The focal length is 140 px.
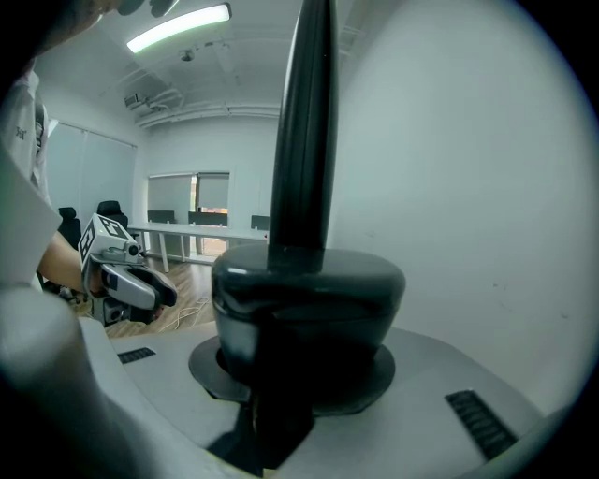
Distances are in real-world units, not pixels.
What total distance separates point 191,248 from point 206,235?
139.5 cm

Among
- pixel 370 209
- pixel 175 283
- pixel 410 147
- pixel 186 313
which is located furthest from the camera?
pixel 175 283

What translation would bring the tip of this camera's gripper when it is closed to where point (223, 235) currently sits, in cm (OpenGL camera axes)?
(-100.3, 11.4, -166.3)

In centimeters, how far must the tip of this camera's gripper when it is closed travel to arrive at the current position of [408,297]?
66.4

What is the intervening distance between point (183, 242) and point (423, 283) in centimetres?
335.8

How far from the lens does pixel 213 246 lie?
2.684 meters

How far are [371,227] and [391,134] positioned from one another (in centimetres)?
56.4

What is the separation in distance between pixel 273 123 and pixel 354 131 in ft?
6.428

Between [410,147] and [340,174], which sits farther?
[340,174]

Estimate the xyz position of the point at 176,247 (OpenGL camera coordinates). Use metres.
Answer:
(-2.415, -0.151, -2.291)

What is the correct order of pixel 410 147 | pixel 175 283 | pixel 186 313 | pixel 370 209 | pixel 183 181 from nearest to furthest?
pixel 410 147, pixel 370 209, pixel 186 313, pixel 175 283, pixel 183 181

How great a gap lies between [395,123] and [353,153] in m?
0.467

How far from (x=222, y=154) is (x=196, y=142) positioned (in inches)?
25.81

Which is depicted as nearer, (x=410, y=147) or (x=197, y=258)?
(x=410, y=147)

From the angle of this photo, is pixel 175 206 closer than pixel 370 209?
No

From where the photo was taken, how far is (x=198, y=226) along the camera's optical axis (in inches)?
83.75

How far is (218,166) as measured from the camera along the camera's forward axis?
2.221 metres

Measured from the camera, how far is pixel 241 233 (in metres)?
2.024

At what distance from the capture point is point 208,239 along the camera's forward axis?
103.58 inches

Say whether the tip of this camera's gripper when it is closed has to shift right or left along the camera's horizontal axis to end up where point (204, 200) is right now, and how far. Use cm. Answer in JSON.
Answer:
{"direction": "left", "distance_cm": 178.2}

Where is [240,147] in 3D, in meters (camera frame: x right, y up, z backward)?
(-1.061, 1.686, -2.199)

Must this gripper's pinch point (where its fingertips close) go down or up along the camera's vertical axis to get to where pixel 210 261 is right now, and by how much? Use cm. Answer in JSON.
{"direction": "down", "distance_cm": 37.2}

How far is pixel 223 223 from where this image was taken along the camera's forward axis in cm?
239.1

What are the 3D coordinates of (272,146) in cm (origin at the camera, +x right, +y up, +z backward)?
(-46.5, 170.1, -227.7)

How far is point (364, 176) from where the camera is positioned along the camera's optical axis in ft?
2.881

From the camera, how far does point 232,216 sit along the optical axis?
7.983ft

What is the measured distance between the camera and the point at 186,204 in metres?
2.313
